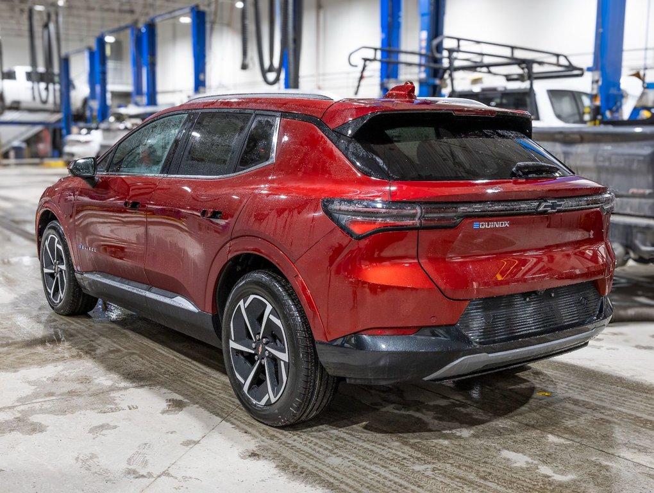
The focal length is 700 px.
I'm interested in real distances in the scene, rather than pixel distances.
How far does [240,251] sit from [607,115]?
6.23 metres

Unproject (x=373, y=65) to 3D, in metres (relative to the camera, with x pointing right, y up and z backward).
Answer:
(1.42, 5.54, -21.55)

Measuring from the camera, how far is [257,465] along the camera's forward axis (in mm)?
3004

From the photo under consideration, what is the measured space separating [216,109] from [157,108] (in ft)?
62.6

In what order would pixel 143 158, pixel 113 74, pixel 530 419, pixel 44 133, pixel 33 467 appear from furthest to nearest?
pixel 113 74
pixel 44 133
pixel 143 158
pixel 530 419
pixel 33 467

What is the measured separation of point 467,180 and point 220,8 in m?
31.5

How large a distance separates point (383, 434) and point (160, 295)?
1.55 metres

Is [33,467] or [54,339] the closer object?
[33,467]

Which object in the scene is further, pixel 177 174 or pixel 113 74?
pixel 113 74

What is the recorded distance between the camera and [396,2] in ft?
43.1

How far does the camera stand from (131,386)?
3.94 metres

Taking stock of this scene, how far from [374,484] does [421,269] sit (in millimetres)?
889

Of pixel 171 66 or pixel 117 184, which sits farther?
pixel 171 66

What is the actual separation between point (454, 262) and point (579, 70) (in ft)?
22.6

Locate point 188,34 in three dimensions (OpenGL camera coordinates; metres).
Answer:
(-7.27, 11.10, -36.91)

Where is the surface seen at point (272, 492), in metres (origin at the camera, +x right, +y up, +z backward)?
(-0.21, -0.97, -2.78)

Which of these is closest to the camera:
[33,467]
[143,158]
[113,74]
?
[33,467]

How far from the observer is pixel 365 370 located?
2.91 meters

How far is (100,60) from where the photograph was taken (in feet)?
87.4

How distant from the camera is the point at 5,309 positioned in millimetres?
5715

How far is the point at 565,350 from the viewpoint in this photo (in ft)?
11.1

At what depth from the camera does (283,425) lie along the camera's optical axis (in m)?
3.34

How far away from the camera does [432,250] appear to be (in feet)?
9.31
